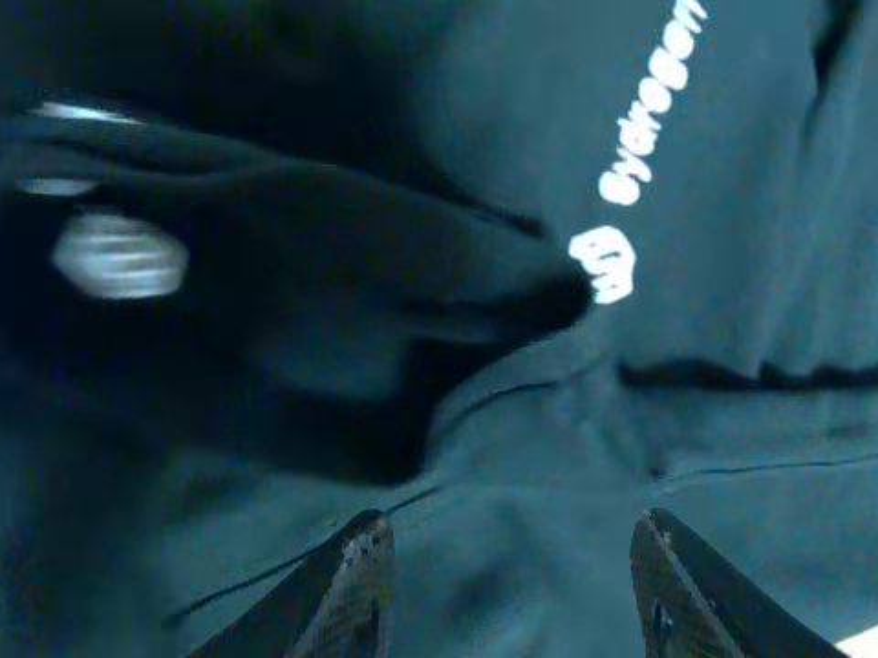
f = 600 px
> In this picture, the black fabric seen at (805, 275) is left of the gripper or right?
Right
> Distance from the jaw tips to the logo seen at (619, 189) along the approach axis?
11.9 centimetres
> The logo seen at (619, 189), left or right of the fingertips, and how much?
Right 3.3 centimetres
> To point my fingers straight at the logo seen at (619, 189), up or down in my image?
Up
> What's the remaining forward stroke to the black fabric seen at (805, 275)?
15.3 centimetres
